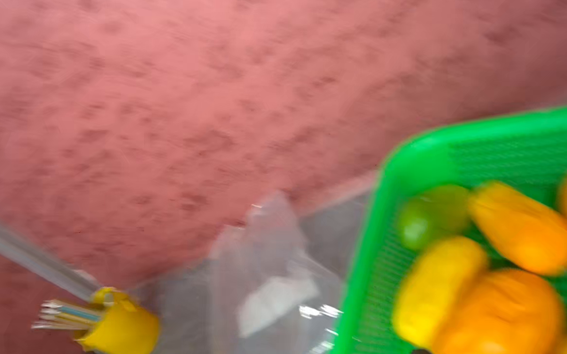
Question: Of pixel [275, 86] and pixel [478, 313], which lies nearer to the camera?
Answer: Pixel [478, 313].

Question: What depth would a depth sensor at the camera report for pixel [528, 223]? [m]
Answer: Approximately 0.326 meters.

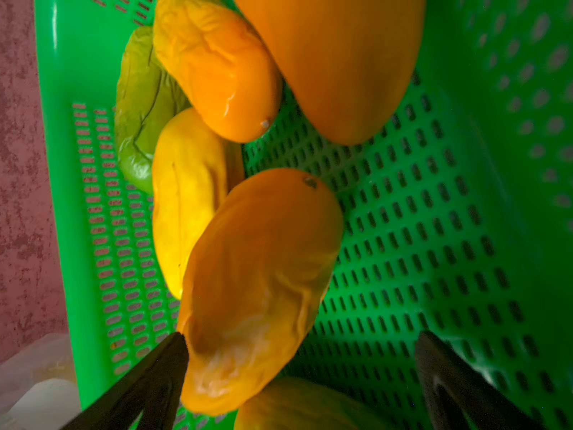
Question: Of pixel [258, 368] and pixel [271, 137], which lies nearer to the camera?
Answer: Pixel [258, 368].

Question: What depth would a depth sensor at the camera report for pixel [102, 294]? [m]
Answer: Approximately 0.169 meters.

